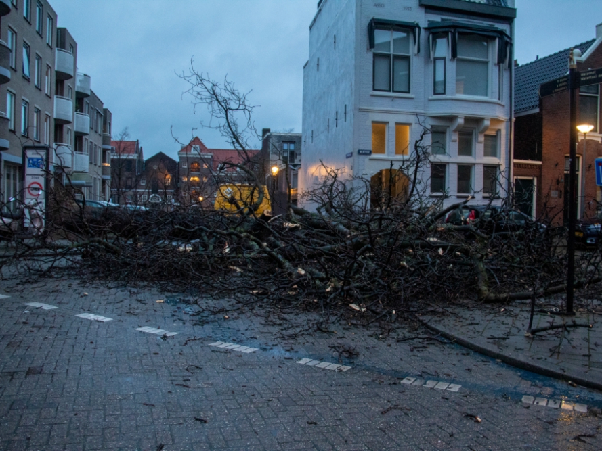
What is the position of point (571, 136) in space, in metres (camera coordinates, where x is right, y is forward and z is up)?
(3.45, 6.66, 1.14)

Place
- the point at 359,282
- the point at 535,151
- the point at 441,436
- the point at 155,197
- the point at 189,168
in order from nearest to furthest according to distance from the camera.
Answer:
the point at 441,436
the point at 359,282
the point at 155,197
the point at 189,168
the point at 535,151

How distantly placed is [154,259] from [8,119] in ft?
64.9

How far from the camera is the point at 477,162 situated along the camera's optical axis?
76.8ft

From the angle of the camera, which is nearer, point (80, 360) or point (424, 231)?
point (80, 360)

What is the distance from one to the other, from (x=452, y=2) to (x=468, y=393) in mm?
21857

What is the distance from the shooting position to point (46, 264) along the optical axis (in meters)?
12.0

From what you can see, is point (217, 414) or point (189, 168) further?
point (189, 168)

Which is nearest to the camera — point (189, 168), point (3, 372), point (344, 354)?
point (3, 372)

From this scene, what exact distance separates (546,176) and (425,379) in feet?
76.1

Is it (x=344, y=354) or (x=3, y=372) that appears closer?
(x=3, y=372)

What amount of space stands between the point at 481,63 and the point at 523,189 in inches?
517

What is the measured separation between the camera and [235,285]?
8691 mm

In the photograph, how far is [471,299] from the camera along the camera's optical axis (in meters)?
8.19

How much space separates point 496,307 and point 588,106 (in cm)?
2293

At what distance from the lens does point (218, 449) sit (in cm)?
329

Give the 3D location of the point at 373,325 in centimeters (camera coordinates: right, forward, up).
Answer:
(93, 674, -129)

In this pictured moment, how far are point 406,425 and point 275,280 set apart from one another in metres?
4.82

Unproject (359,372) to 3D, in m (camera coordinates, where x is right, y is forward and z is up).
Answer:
(0.55, 4.94, -1.39)

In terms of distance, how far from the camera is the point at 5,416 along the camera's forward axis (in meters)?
3.70

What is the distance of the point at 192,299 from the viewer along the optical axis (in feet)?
27.6

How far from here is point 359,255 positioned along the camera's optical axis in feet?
25.8

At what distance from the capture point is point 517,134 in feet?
86.7
